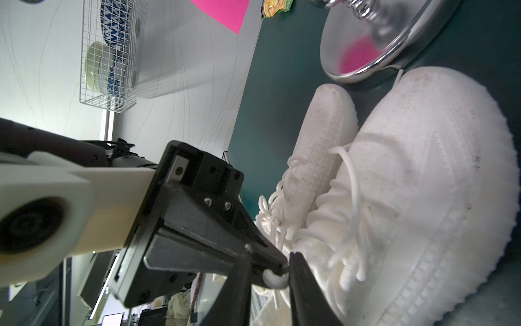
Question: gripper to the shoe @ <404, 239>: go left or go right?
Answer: right

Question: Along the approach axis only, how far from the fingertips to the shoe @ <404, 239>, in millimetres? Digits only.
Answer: 14

